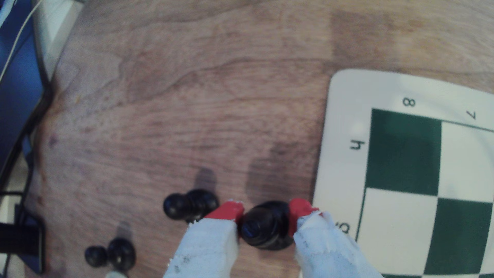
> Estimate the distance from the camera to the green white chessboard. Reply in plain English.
Somewhere near 13.0 centimetres.
